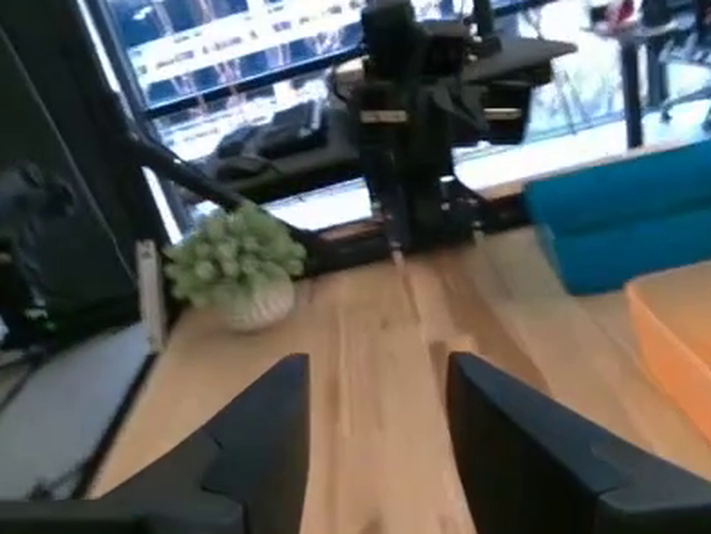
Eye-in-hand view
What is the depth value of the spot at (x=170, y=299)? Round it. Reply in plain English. About 79 centimetres.
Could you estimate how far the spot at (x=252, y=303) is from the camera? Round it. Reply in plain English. Looks like 66 centimetres.
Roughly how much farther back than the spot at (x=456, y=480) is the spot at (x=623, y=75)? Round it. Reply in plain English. The spot at (x=623, y=75) is 225 centimetres farther back.
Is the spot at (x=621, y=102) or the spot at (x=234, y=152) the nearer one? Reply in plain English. The spot at (x=234, y=152) is closer.
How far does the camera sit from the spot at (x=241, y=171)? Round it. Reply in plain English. It's 114 centimetres away.
